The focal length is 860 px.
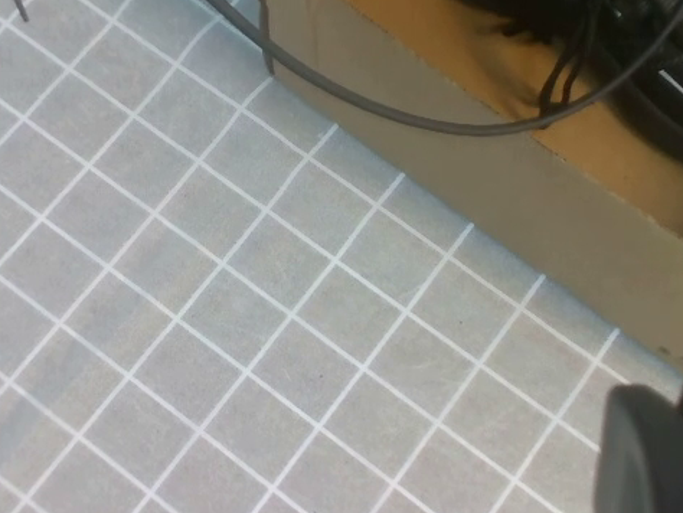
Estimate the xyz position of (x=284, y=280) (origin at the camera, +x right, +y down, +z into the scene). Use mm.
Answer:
(-31, 13, 474)

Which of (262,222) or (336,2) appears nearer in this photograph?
(336,2)

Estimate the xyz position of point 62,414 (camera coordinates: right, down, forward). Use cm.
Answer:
(-14.5, 8.2, 44.9)

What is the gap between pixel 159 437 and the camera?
447mm

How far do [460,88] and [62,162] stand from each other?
0.793 feet

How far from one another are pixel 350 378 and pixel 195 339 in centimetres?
8.6

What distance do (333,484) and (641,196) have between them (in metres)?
0.23

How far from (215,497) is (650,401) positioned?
360 millimetres

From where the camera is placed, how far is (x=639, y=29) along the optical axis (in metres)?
0.46

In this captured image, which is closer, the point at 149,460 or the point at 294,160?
the point at 149,460

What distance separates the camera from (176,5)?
0.52m

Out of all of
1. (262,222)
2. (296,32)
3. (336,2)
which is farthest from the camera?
(262,222)

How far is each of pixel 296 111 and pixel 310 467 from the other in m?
0.20

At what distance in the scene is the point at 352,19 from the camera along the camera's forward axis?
384 mm

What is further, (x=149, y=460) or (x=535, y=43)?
(x=535, y=43)

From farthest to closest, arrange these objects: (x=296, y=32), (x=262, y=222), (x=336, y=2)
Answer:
(x=262, y=222) → (x=296, y=32) → (x=336, y=2)

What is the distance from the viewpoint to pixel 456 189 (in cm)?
45.8

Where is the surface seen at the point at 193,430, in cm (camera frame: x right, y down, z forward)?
(-7.7, 9.0, 44.8)

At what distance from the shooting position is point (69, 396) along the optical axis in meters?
0.45

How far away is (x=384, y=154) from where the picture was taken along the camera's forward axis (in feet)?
1.60

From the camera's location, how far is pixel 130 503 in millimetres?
436

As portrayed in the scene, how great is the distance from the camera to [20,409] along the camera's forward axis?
44.9cm
